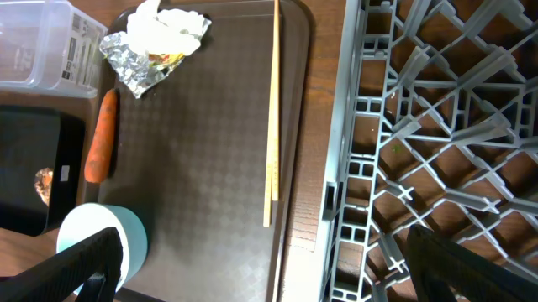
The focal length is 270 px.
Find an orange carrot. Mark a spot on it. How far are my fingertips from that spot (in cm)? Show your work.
Where the fingertips would meet: pixel (265, 249), depth: about 9.5 cm
Orange carrot: pixel (99, 154), depth: about 37.4 cm
Forward = object depth - fingertip depth = 37.4 - 9.5 = 27.9 cm
Right of the fingertips: about -23.0 cm
Down from the fingertips: about -2.8 cm
Total distance = sqrt(forward^2 + right^2 + down^2) = sqrt(27.9^2 + (-23.0)^2 + (-2.8)^2) = 36.3 cm
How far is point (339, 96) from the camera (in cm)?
21.1
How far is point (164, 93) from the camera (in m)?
0.376
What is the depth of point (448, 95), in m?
0.260
